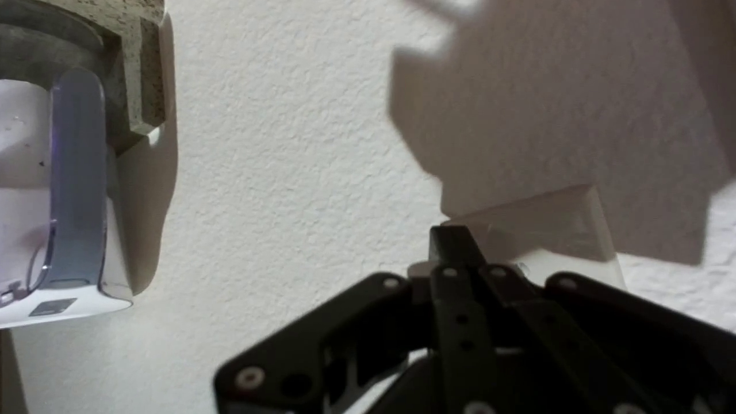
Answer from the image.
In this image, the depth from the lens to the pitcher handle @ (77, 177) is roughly 11 in.
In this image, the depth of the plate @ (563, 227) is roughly 7 in.
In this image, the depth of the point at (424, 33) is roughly 9 in.
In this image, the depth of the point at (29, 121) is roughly 14 in.
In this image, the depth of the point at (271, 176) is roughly 11 in.
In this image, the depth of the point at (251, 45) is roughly 12 in.
